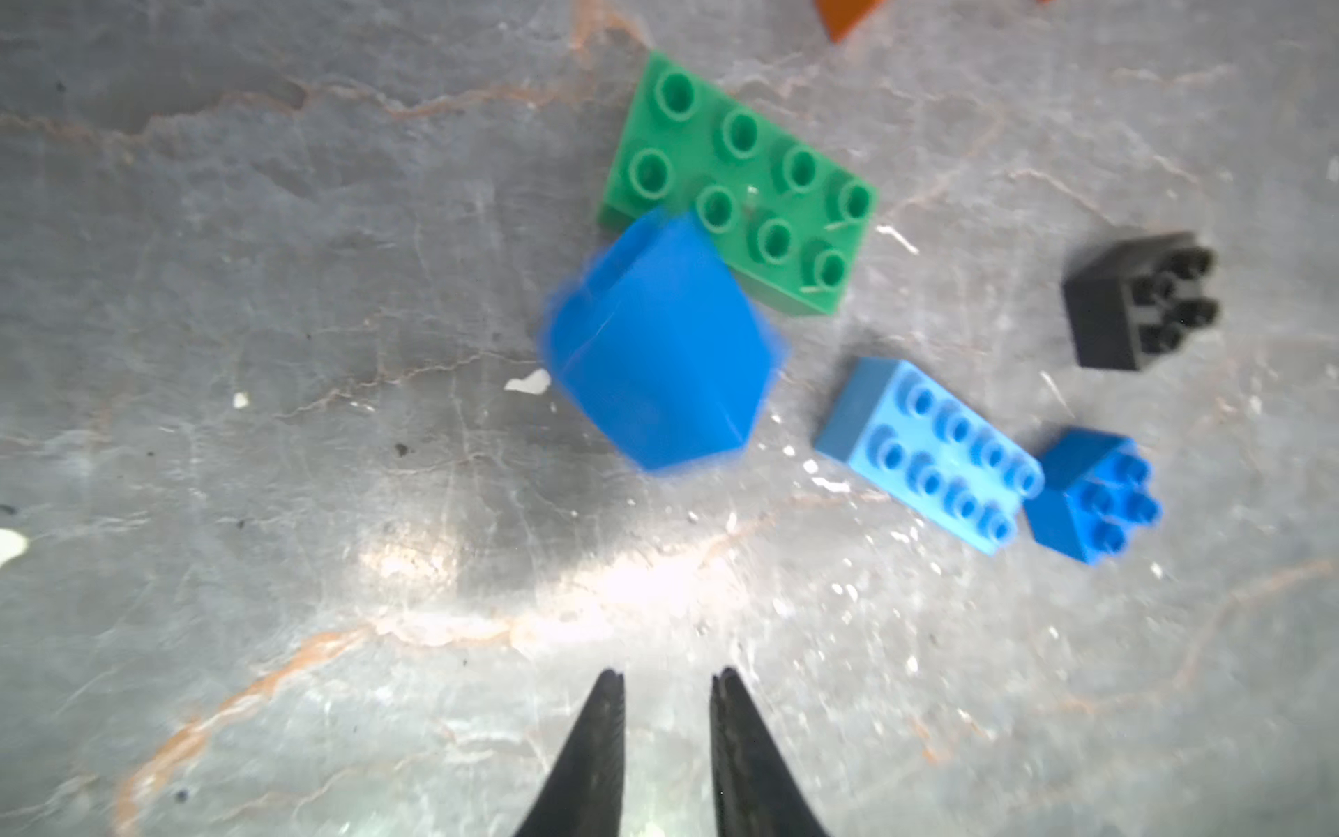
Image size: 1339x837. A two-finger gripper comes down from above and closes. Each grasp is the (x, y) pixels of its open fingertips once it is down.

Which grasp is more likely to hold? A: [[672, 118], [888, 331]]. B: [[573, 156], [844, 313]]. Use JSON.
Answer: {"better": "B", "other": "finger_hits_object"}

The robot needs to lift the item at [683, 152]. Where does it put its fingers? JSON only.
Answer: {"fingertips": [[541, 219], [825, 366]]}

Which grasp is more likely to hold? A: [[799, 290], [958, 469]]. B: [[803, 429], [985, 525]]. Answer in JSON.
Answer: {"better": "B", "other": "finger_hits_object"}

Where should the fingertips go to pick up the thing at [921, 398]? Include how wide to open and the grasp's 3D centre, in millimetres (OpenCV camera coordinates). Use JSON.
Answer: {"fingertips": [[873, 531], [959, 375]], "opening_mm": 54, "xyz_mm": [82, 9, 151]}

